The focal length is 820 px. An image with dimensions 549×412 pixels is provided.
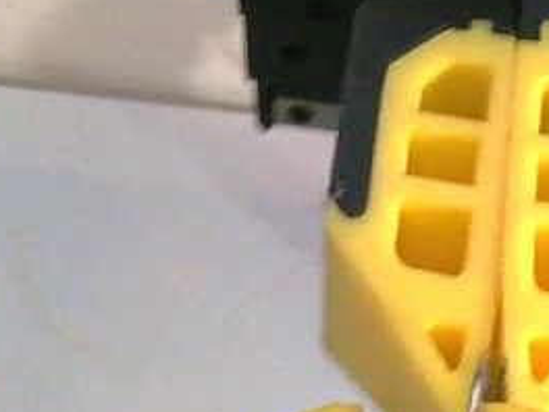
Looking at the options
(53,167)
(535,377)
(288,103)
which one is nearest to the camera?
(535,377)

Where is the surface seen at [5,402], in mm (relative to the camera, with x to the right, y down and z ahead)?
(-161, 119, 541)

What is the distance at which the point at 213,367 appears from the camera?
561mm

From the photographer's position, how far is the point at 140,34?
0.809 meters

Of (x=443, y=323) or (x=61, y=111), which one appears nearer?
(x=443, y=323)

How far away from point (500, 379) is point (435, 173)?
1.26 inches

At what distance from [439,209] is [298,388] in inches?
17.59

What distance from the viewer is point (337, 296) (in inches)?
4.76

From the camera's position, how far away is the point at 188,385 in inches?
21.60

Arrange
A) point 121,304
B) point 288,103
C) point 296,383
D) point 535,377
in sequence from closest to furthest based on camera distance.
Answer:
point 535,377
point 288,103
point 296,383
point 121,304

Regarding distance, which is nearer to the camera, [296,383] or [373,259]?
[373,259]

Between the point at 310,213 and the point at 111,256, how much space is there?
0.160 meters

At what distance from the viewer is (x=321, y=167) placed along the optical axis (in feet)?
2.424

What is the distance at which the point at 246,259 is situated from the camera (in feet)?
2.111

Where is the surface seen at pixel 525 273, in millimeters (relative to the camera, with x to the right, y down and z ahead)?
(34, 9, 109)

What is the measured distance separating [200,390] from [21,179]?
0.900ft

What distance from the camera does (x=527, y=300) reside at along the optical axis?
0.354 feet

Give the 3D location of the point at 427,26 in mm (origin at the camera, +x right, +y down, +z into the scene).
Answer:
(24, -29, 127)

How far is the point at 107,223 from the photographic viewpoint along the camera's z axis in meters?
0.676

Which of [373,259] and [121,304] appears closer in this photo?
[373,259]

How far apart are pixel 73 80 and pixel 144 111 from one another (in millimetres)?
95

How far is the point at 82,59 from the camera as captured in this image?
0.838 meters

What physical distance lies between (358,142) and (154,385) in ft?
1.492
